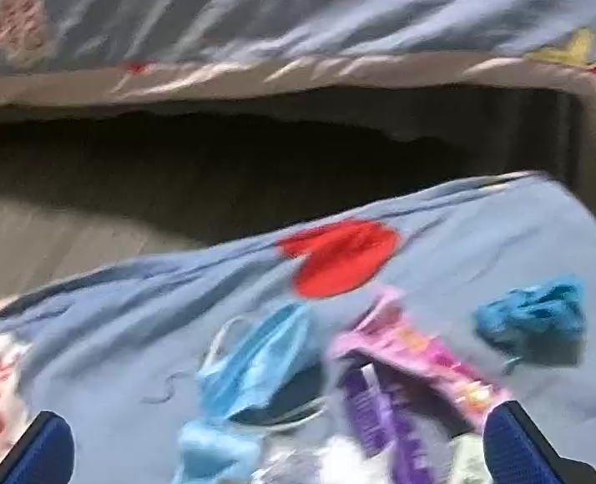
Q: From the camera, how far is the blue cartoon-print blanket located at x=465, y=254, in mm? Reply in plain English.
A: Depth: 377 mm.
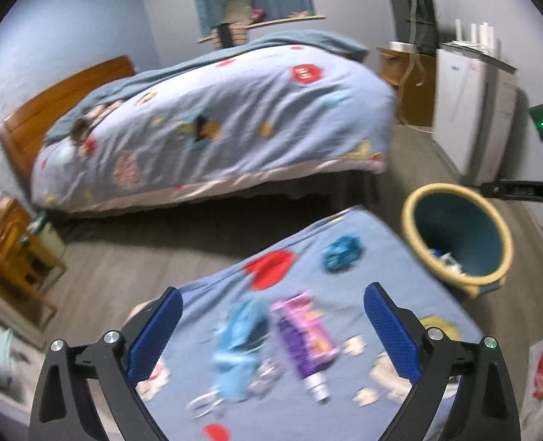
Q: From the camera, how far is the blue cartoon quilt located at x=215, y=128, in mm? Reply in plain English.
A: Depth: 551 mm.
